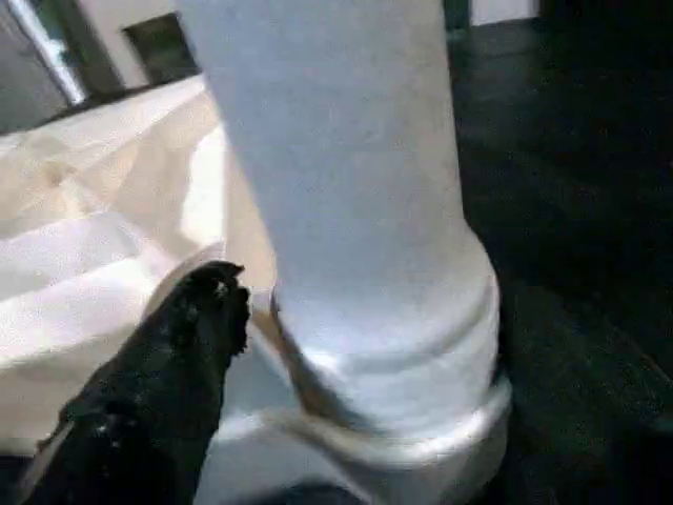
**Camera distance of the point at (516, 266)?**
Depth: 195 mm.

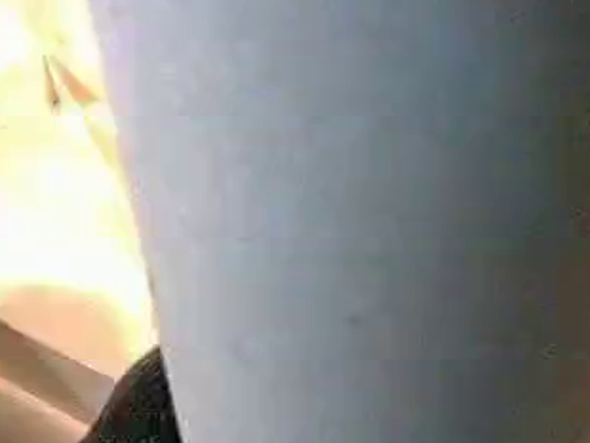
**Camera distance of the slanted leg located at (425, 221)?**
Depth: 44 mm.

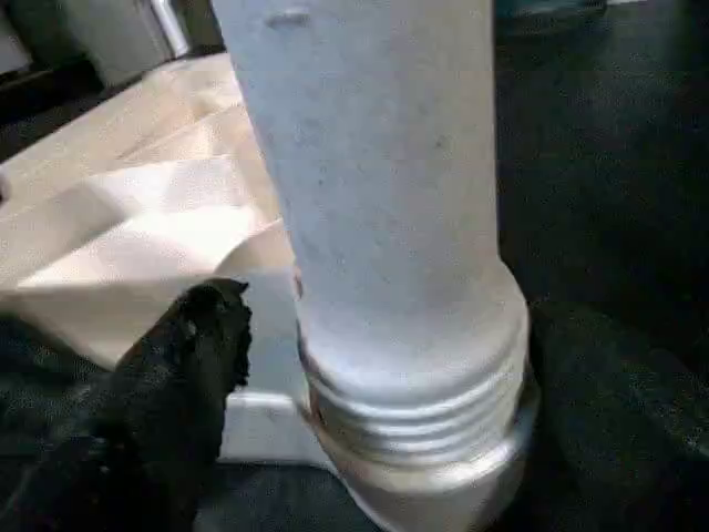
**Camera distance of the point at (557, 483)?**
Depth: 127 mm.

